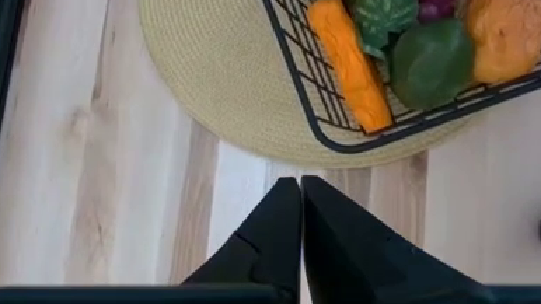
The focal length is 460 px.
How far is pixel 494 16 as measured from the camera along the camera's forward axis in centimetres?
31.5

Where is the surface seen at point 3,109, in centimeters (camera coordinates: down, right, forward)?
(-4.2, -26.7, 43.9)

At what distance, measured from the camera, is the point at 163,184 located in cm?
40.7

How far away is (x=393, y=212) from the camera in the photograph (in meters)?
0.37

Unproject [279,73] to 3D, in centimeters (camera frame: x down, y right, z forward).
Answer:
(-6.9, 0.8, 39.6)

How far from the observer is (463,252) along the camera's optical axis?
1.183 feet

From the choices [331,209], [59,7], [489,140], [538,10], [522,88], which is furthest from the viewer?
[59,7]

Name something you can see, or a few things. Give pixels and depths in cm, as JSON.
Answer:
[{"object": "avocado", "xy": [429, 65], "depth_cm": 32.2}, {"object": "carrot", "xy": [348, 65], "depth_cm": 35.6}]

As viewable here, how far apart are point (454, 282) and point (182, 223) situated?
357 millimetres

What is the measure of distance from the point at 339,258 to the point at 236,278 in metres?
0.02

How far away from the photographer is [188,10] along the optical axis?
16.31 inches

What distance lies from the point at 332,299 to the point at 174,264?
34.1cm

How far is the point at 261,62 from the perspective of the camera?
1.309 feet

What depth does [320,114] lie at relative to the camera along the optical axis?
38.9 cm

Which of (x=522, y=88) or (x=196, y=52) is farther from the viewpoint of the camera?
(x=196, y=52)

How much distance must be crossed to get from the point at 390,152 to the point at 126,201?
23.5 centimetres

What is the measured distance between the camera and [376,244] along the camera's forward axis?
72mm

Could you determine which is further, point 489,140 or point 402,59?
point 489,140
